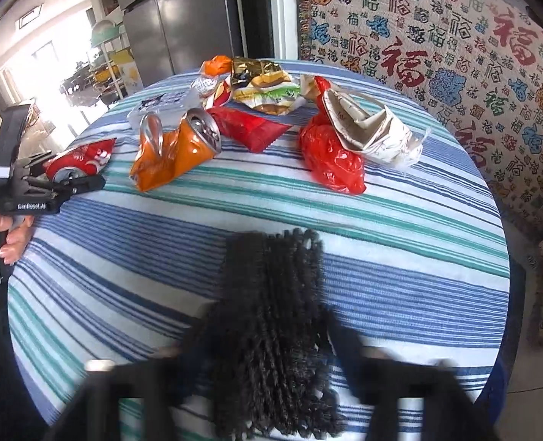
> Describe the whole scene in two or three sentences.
A rounded table covered with a blue, green and white striped cloth has crumpled shiny wrappers in red, orange, gold and silver towards its far side. A black gripper reaches in from the left near a red wrapper, and a blurry dark shape fills the bottom centre of the view. Behind the table on the right is a patterned fabric with red and blue designs.
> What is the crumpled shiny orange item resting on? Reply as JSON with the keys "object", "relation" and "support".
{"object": "crumpled shiny orange item", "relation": "on", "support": "striped cloth"}
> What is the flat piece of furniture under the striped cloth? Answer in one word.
Table
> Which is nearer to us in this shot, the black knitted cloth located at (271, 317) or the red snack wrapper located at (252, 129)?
the black knitted cloth
